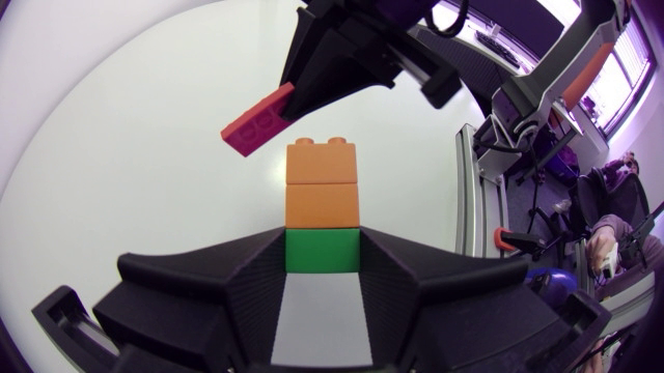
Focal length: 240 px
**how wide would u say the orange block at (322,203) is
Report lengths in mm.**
19 millimeters.

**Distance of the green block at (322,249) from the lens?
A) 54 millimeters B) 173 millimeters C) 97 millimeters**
C

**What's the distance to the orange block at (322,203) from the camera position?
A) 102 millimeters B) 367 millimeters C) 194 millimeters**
A

